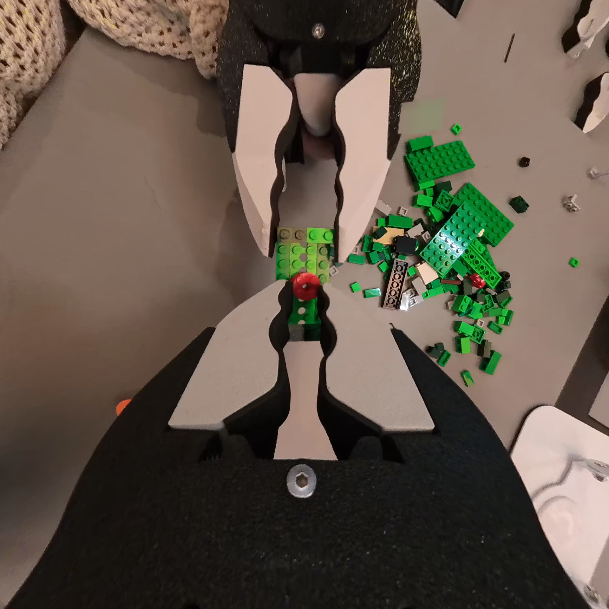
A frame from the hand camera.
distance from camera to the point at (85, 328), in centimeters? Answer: 20.7 centimeters
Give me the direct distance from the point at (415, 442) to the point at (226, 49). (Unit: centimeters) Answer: 18.3 centimeters
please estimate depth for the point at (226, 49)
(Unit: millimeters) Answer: 126 millimeters
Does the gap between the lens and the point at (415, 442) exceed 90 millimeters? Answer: Nope
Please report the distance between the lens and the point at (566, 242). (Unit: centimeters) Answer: 28.5 centimeters
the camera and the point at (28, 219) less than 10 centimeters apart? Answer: Nope
